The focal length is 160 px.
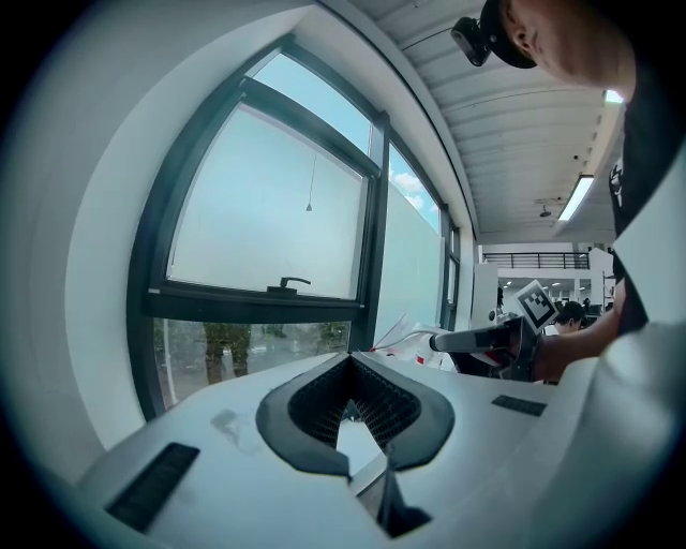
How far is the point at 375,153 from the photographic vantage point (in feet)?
3.070

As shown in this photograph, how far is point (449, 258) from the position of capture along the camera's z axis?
2150 mm

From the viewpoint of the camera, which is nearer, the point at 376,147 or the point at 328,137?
the point at 328,137

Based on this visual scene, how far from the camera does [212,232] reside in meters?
0.437

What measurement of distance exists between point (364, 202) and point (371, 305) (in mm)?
586

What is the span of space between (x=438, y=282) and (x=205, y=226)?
2.430 m

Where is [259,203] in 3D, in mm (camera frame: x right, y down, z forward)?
(-329, -270, 541)

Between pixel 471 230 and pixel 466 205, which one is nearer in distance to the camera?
pixel 466 205

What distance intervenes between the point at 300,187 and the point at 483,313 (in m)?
3.371

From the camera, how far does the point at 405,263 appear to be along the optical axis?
128.8 centimetres

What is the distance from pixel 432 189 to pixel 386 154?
125.1 cm

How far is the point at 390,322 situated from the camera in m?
1.155

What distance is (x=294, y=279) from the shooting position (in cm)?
63.1

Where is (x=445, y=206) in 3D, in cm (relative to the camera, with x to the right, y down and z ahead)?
(153.8, -106.4, 219.7)

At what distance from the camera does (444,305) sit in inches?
82.57

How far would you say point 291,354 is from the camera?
2.159ft

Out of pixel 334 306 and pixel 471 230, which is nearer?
pixel 334 306
